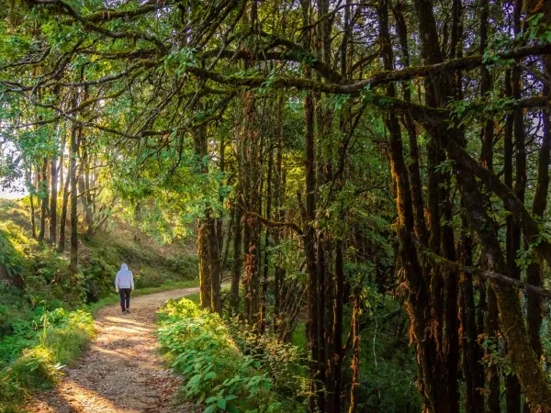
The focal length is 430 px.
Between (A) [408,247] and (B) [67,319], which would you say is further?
(B) [67,319]

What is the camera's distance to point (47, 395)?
6.54m

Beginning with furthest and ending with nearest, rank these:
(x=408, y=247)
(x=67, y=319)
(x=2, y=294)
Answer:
(x=2, y=294), (x=67, y=319), (x=408, y=247)

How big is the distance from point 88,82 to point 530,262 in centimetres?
539

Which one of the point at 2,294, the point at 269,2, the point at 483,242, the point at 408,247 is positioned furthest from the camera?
the point at 2,294

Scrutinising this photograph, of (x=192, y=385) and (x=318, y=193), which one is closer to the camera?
(x=192, y=385)

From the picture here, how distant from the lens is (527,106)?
317cm

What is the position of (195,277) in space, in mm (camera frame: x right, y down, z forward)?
(-5993, 5341, 32480)

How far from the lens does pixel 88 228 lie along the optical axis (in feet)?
86.4

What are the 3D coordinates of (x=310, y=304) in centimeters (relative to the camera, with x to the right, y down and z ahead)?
(72, 196, 859)

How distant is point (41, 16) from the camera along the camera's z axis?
4.95 metres

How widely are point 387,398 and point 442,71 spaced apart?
36.0 feet

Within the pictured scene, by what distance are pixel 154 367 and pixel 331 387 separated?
135 inches

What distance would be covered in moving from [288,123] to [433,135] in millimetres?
7914

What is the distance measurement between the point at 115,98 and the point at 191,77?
1.80 meters

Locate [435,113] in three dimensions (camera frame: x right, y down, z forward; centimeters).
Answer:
(157, -91, 412)

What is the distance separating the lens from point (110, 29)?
550cm

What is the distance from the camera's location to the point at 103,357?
30.2ft

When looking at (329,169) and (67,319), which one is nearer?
(329,169)

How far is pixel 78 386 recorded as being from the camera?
7111mm

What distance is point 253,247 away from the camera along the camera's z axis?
10.9m

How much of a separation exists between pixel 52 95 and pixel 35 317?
9.51m

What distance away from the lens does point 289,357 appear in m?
7.72
